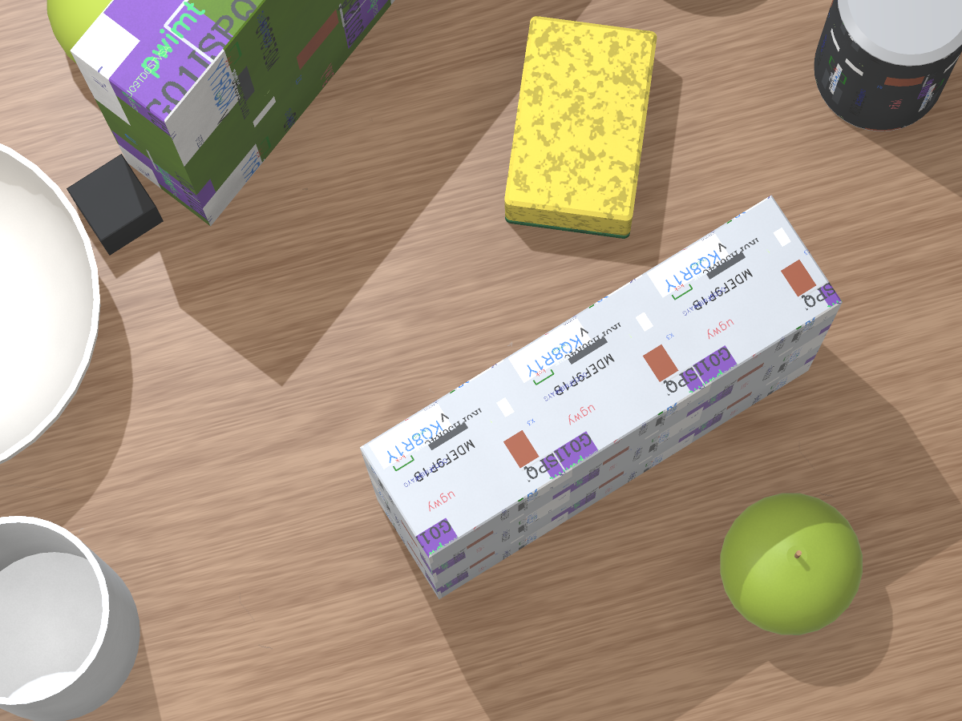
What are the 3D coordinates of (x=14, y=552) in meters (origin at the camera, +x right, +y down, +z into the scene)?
(-0.223, 0.092, 1.422)

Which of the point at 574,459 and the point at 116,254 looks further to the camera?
the point at 116,254

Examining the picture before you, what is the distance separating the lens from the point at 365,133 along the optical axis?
148.7 centimetres

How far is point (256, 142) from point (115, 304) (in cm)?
11.0

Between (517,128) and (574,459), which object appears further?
(517,128)

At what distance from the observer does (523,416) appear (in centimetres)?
129.4

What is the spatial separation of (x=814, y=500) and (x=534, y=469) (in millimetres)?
177

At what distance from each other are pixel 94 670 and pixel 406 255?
0.269 m

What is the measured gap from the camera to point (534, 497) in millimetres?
1302

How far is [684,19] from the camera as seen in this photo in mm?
1496

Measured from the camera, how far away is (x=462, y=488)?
1289 mm

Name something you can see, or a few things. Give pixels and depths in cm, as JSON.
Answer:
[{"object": "block", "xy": [115, 204], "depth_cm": 144.9}]

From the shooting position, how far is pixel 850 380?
146.0 cm

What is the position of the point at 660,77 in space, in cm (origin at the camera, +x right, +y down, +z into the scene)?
(9.0, -14.2, 149.1)

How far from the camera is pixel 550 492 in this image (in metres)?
1.318

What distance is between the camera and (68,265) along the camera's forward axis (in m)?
1.448

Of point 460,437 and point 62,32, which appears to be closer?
point 460,437

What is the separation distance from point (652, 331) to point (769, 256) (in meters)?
0.061
